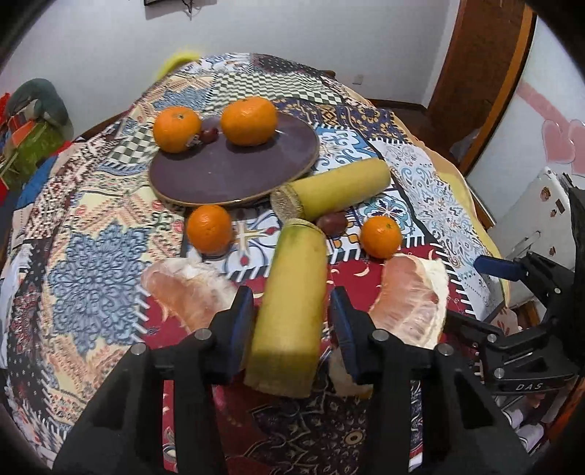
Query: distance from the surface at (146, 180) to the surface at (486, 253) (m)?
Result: 0.396
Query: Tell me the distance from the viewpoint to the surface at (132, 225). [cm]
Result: 17.0
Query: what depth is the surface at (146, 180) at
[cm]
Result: 20.5
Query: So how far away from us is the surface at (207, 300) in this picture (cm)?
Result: 12.5
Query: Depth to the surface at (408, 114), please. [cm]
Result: 169.0
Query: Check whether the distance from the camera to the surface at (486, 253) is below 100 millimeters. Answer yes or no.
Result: no
